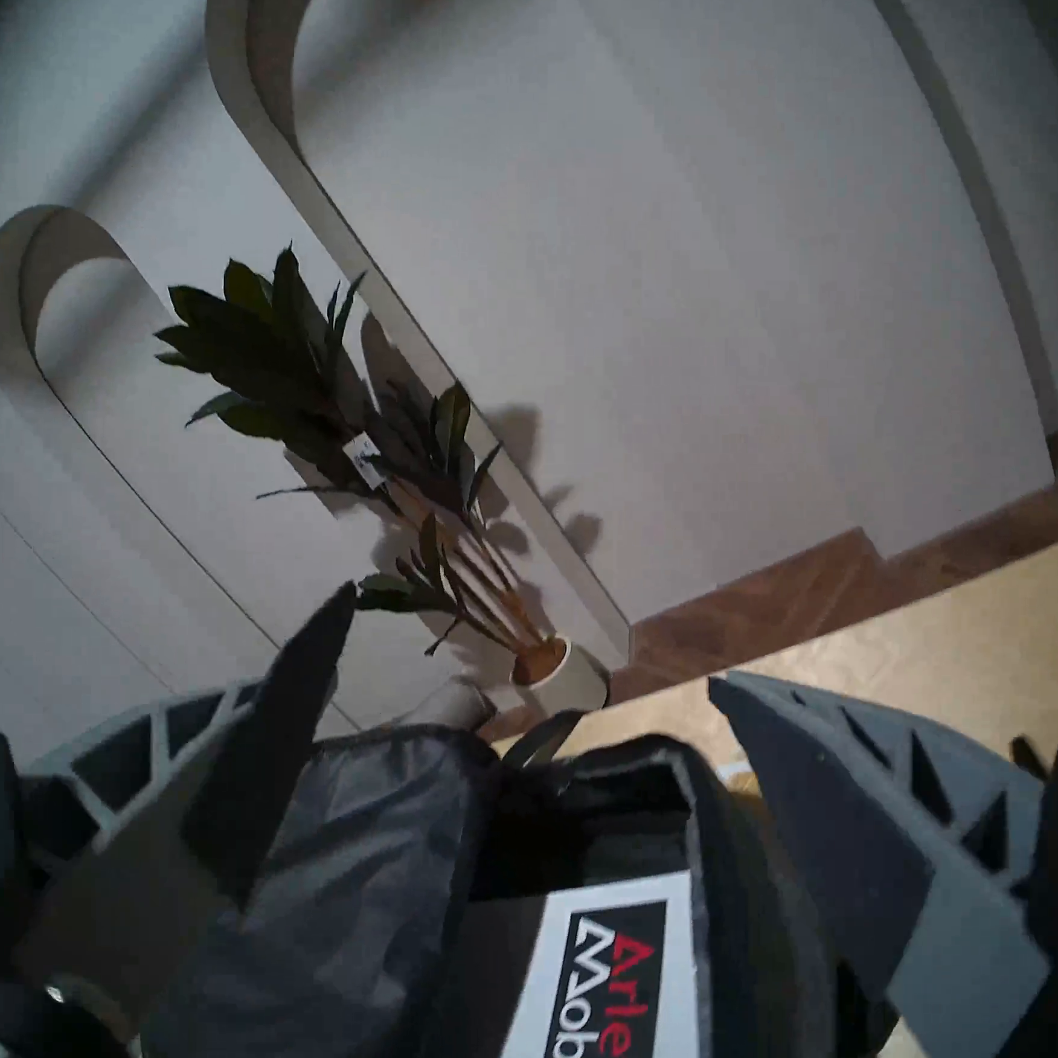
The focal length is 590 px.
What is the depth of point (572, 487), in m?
1.788
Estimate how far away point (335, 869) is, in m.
0.354
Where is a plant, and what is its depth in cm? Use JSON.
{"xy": [264, 342], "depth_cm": 122.7}
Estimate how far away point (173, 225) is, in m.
1.384
